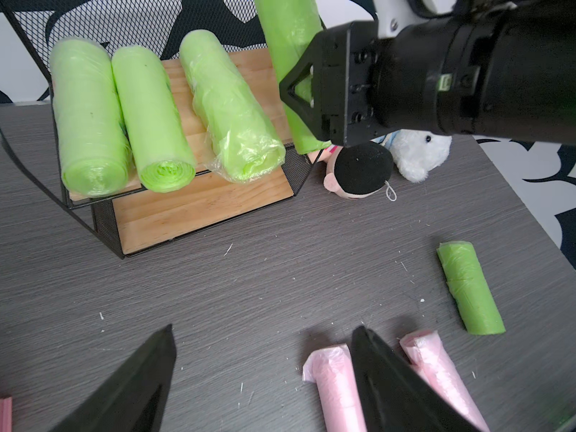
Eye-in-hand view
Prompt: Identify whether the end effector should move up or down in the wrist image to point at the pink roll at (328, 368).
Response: Down

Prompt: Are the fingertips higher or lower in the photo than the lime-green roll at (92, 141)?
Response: Lower

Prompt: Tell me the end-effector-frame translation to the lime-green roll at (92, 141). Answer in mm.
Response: 128 millimeters to the left, 47 millimeters up, 125 millimeters forward

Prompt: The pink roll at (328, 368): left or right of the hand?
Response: Right

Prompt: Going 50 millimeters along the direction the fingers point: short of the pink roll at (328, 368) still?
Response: Yes

